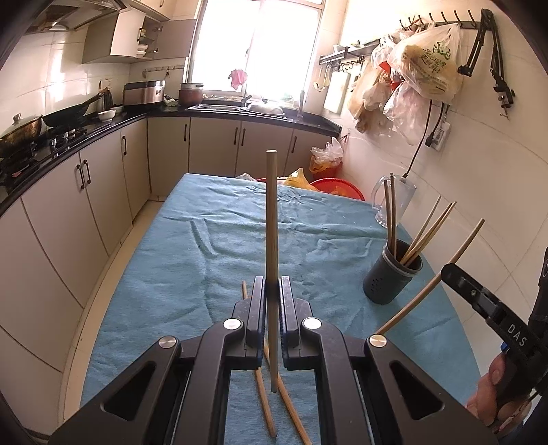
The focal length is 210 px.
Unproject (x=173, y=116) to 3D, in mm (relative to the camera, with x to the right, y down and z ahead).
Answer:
(-703, -793, 1229)

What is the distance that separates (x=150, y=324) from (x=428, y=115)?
990 millimetres

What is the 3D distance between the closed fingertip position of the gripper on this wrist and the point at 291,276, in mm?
238

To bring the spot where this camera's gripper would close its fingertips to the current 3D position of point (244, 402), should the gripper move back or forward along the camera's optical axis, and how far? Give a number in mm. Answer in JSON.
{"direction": "forward", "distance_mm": 51}

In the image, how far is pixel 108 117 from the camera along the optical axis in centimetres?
91.0

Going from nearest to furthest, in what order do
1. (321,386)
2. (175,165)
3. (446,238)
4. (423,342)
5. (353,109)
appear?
(321,386) < (423,342) < (446,238) < (353,109) < (175,165)

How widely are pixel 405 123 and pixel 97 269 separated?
165.9 cm

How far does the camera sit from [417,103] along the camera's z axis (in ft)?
1.830

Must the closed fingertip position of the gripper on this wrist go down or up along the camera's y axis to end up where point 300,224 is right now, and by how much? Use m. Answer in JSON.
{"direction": "up", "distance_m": 0.043}

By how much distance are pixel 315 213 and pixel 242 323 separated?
0.495 meters

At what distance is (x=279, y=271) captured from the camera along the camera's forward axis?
1.193 ft

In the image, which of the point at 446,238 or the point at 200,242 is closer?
the point at 200,242

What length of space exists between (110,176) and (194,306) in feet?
3.692

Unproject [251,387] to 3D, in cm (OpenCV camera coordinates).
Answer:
(-2.5, 19.2, 20.0)

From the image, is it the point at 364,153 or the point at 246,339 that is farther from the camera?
the point at 364,153

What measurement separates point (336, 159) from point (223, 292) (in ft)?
3.978

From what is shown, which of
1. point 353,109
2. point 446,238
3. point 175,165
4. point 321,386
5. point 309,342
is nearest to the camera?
point 321,386

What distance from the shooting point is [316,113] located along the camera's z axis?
173.1 centimetres

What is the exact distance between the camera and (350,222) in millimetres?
549

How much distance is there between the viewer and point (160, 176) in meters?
1.503

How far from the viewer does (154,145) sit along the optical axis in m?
1.336

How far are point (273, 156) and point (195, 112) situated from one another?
58.10 inches

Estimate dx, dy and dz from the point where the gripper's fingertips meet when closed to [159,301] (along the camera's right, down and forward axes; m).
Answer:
(-0.165, 0.072, 0.133)

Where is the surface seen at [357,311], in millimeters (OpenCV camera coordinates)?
(145, 143, 321)

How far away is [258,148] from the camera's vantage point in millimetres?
1446

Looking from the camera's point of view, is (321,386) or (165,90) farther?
(165,90)

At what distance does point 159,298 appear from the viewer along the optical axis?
0.267 meters
